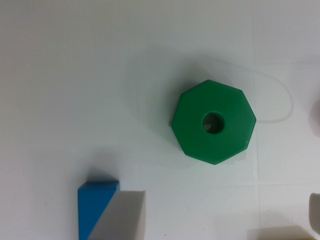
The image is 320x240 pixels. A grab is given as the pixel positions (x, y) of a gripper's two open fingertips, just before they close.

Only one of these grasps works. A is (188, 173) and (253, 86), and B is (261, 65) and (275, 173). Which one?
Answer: A

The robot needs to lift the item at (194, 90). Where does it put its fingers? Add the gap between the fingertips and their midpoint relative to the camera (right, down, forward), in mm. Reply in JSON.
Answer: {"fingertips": [[202, 174], [213, 71]], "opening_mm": 85, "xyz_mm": [39, 3, 251]}

